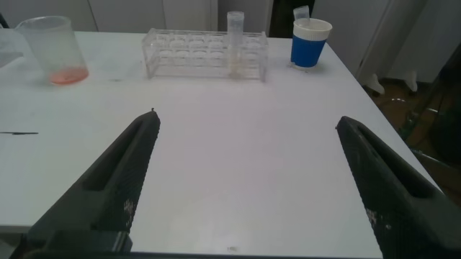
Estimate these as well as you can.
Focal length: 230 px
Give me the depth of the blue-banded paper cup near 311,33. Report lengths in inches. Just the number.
18.0

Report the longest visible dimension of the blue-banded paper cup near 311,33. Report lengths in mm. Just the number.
104

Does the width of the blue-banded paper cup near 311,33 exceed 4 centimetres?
Yes

